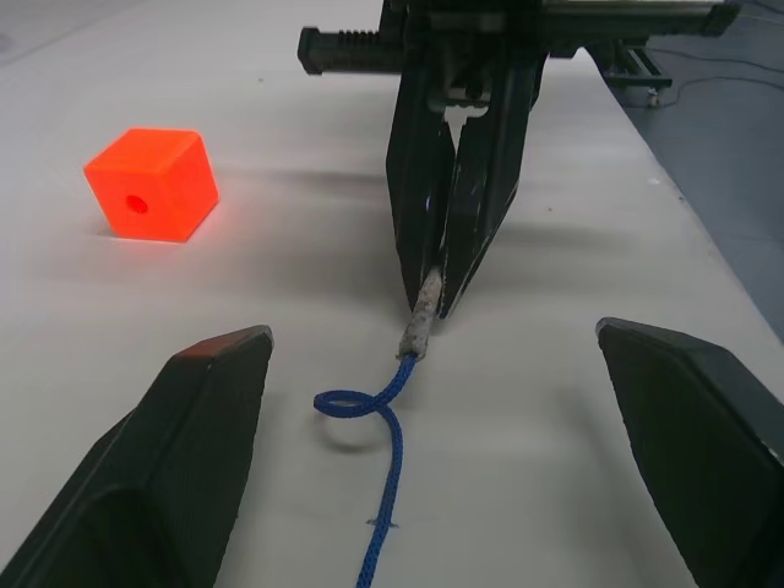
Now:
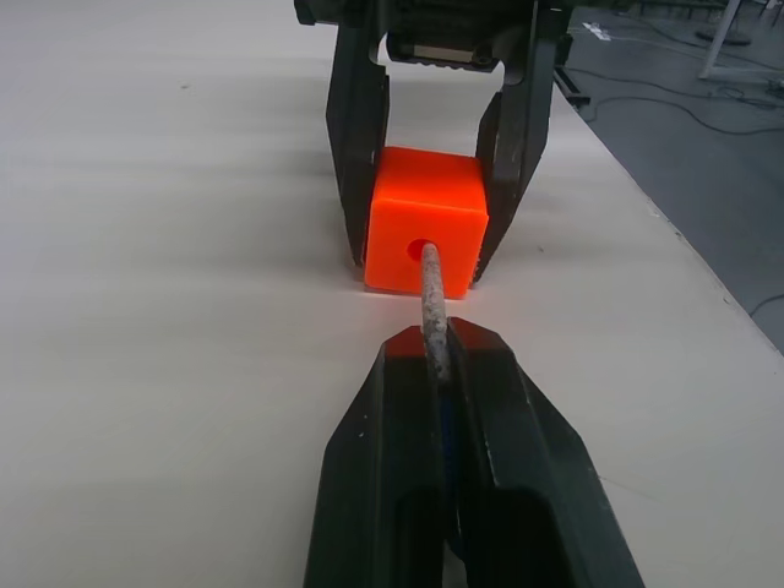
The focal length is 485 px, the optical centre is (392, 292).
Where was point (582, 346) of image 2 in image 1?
[590, 291]
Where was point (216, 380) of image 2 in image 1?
[300, 303]
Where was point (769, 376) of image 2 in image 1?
[754, 322]
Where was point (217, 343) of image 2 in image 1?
[301, 278]
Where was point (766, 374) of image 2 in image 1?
[751, 320]
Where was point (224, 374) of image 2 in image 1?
[306, 299]
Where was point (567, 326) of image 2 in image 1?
[580, 276]
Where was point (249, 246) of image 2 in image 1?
[325, 210]
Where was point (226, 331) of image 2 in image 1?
[307, 270]
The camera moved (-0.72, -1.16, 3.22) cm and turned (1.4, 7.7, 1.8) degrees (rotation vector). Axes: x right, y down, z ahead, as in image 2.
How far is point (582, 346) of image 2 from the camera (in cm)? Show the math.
Match in image 1: (590, 291)
Lens distortion: small
With the camera's turn undone = (590, 291) rotated by (-1.4, -7.7, -1.8) degrees = (518, 298)
Parallax in x = 518 - 582 = -64 px
Pixels from centre = 518 - 392 = 126 px
Depth = (focal length · move right - pixels from centre · move ahead) / parallax = (485 · (-0.72) - 126 · 3.22) / (-64) = (-349.2 - 405.72) / (-64) = -754.92 / (-64) = 11.8 cm
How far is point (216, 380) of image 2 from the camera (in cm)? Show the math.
Match in image 1: (300, 303)
Lens distortion: small
With the camera's turn undone = (300, 303) rotated by (-1.4, -7.7, -1.8) degrees = (231, 320)
Parallax in y = 320 - 380 = -60 px
Pixels from centre = 320 - 292 = 28 px
Depth = (focal length · move down - pixels from centre · move ahead) / parallax = (485 · (-1.16) - 28 · 3.22) / (-60) = (-562.6 - 90.16) / (-60) = -652.76 / (-60) = 10.9 cm
